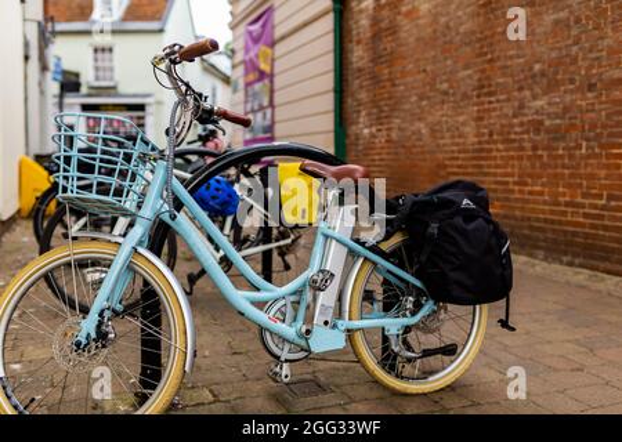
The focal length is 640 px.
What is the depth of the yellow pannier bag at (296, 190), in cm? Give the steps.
Edge pixels: (297, 162), (301, 225)
Physical size: about 31.3 cm
Apparent size = sqrt((301 - 297)^2 + (225 - 162)^2) = 63 px
Depth = focal length * physical size / apparent size = 640 * 31.3 / 63 = 318.0 cm
